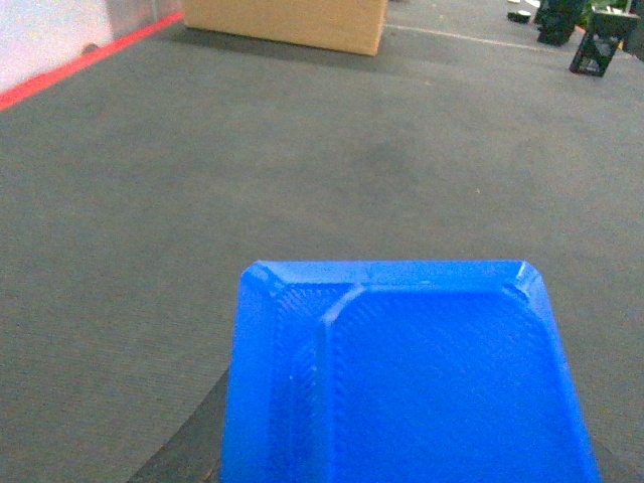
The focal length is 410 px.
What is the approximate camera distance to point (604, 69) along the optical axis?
40.07 inches

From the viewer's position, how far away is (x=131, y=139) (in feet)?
1.763

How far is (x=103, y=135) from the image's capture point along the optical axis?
1.760ft

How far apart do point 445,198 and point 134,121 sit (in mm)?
445

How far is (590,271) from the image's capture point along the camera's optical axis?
16.61 inches

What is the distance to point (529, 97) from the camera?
2.824 feet

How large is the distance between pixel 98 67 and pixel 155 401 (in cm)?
69.1

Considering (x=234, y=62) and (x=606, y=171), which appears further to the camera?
(x=234, y=62)

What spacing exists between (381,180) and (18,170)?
420 mm

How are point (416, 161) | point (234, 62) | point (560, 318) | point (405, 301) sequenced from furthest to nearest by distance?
point (234, 62)
point (416, 161)
point (560, 318)
point (405, 301)

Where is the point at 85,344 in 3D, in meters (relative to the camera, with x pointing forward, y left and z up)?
(0.295, 0.179, -0.068)

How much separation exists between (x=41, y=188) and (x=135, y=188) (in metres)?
0.094

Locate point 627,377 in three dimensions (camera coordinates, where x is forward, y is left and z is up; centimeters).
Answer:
(32.0, -23.4, -10.0)

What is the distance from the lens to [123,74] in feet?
2.328

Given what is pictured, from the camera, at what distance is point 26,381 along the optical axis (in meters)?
0.270

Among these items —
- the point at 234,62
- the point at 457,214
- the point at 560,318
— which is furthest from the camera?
the point at 234,62

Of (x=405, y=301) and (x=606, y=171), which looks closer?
(x=405, y=301)

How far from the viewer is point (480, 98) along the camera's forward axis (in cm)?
81.9

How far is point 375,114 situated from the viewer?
2.269ft

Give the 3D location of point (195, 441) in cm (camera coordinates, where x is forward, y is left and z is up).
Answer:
(6.9, 2.3, -3.2)

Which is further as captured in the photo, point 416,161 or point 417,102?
point 417,102

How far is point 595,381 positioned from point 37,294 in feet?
1.461

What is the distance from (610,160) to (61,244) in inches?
30.10
